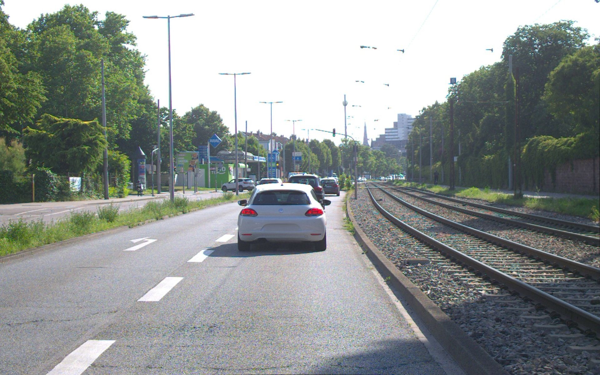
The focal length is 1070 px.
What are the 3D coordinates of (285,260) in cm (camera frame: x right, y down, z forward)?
(-23, 143, 2002)

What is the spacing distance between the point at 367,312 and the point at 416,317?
1.85 feet

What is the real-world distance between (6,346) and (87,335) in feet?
2.79

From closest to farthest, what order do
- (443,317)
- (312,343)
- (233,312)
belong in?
1. (312,343)
2. (443,317)
3. (233,312)

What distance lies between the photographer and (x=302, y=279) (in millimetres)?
16172

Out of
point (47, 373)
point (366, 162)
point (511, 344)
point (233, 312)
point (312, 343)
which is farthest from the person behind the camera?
point (366, 162)

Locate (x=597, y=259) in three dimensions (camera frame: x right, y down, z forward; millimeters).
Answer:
(5158, 1289, 18413)

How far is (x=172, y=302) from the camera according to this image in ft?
43.6

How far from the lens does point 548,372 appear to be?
7.93 m

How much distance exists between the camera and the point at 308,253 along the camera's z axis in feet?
71.4

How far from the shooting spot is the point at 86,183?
7639 centimetres

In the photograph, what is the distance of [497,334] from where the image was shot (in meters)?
9.78

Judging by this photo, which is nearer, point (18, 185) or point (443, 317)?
point (443, 317)

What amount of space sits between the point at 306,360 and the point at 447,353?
1328 mm

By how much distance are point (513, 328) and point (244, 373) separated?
295 cm

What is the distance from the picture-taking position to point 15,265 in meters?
18.9

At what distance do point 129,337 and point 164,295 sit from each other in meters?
3.69

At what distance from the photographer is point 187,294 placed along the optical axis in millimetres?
14132

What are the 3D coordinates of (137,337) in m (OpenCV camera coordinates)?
(-1.55, 1.46, 10.30)

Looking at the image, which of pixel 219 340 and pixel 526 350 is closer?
pixel 526 350

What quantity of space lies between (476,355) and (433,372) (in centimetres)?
37

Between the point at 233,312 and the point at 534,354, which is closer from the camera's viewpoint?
the point at 534,354

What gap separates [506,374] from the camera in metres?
7.66
